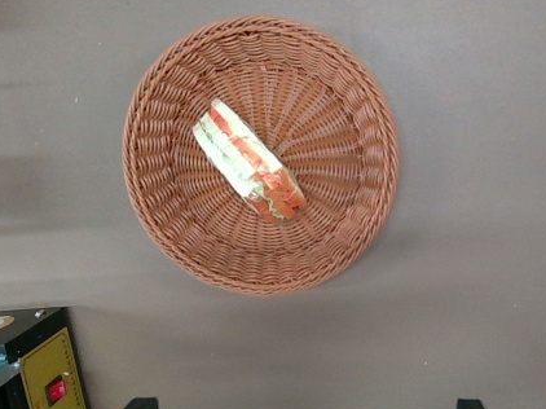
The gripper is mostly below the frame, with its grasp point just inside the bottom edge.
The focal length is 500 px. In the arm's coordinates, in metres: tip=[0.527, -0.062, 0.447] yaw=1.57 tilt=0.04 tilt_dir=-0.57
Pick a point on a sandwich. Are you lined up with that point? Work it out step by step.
Sandwich: pixel (247, 161)
Spot straight below the gripper: (344, 217)
Offset right in the image ≈ -0.088 m
Offset up in the image ≈ 0.069 m
Image right, in the arm's axes = (cos(yaw), sin(yaw)) = (cos(1.57), sin(1.57)) = (0.001, 1.000)
Image up, in the arm's axes = (-sin(yaw), cos(yaw)) = (-1.000, 0.001)
Move = offset right × image right + offset up × image up = -0.088 × (0.001, 1.000) + 0.069 × (-1.000, 0.001) = (-0.069, -0.088) m
Goal = tip + move = (0.527, -0.062) + (-0.069, -0.088) = (0.458, -0.150) m
Distance to move = √((-0.069)² + (-0.088)²) = 0.112 m
Lined up (within 0.02 m)? 0.112 ≥ 0.02, so no
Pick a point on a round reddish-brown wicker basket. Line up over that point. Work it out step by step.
Round reddish-brown wicker basket: pixel (359, 220)
Spot straight below the gripper: (344, 217)
Offset right in the image ≈ 0.016 m
Offset up in the image ≈ -0.001 m
Image right, in the arm's axes = (cos(yaw), sin(yaw)) = (cos(1.57), sin(1.57)) = (0.001, 1.000)
Image up, in the arm's axes = (-sin(yaw), cos(yaw)) = (-1.000, 0.001)
Move = offset right × image right + offset up × image up = 0.016 × (0.001, 1.000) + (-0.001) × (-1.000, 0.001) = (0.001, 0.016) m
Goal = tip + move = (0.527, -0.062) + (0.001, 0.016) = (0.528, -0.046) m
Distance to move = √(0.001² + 0.016²) = 0.016 m
Lined up before the move (within 0.02 m)? 0.016 < 0.02, so yes
